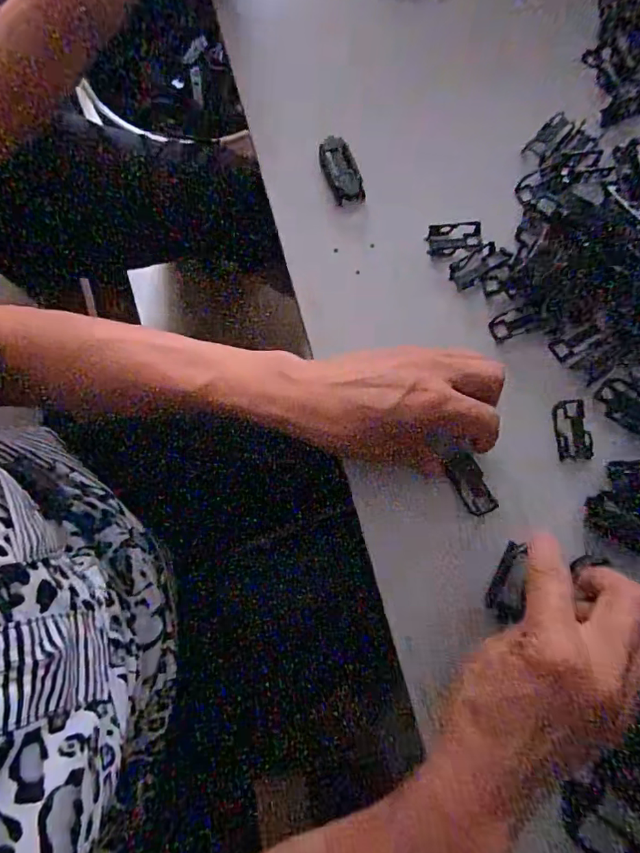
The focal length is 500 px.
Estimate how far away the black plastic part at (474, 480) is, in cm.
32.6
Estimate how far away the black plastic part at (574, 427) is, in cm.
33.3
